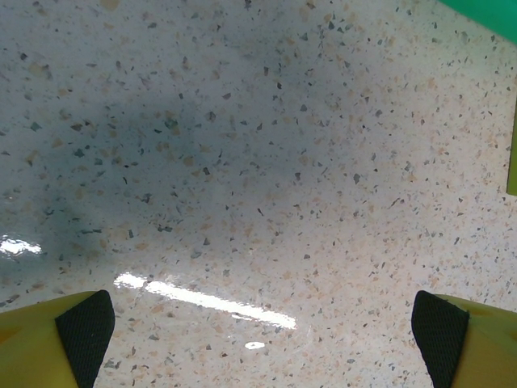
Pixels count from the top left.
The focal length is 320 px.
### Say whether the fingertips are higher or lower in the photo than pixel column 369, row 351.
The fingertips are higher in the photo.

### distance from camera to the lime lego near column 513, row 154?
157mm from the camera.

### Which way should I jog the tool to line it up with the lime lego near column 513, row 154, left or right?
That's right.

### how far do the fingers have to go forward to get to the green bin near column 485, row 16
I'd say 89mm.

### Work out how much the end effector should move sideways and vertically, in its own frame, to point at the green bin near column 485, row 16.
Move the gripper 95mm right and 80mm up.

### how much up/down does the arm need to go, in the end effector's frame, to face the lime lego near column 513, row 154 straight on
Estimate: 19mm up.

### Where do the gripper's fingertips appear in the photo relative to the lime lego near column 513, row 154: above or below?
The gripper's fingertips appear below the lime lego near column 513, row 154 in the photo.

